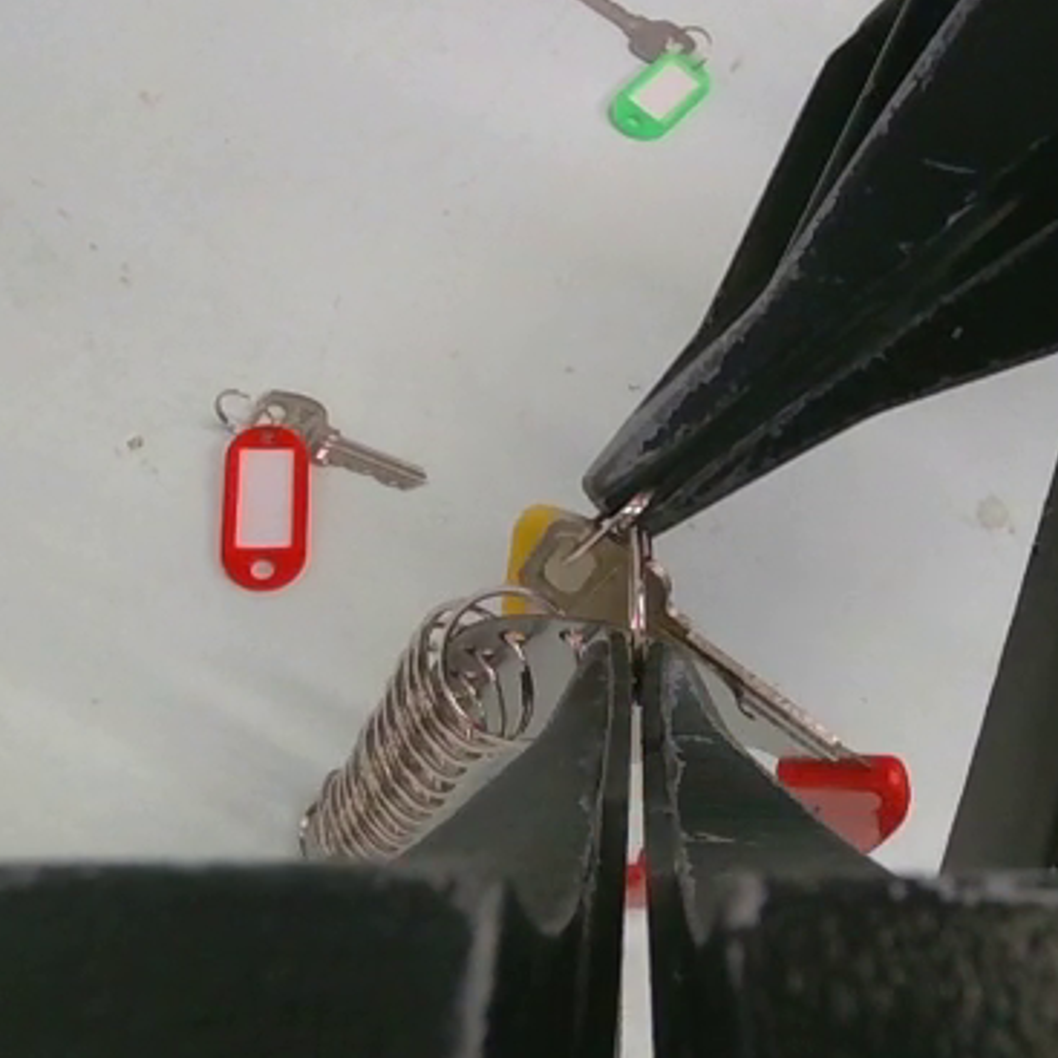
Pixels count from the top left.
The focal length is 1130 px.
If a robot told to pick up whichever of the grey coil or the red tag at (266, 465) is on the left grabbed the wrong one, which did it grab? Answer: the grey coil
To carry something from the red tag at (266, 465) over to the grey coil, which direction in the camera image does the arm travel, left or right? Answer: right
With +z pointing forward from the camera, does the grey coil have the greater z coordinate compared with the red tag at (266, 465)? Answer: no
After rotating the image 180 degrees, would the grey coil be shown higher than the red tag at (266, 465)? Answer: yes
Suppose a radar at the camera lens pinged once. Would the echo off the grey coil arrive before the echo off the red tag at (266, 465)? Answer: yes
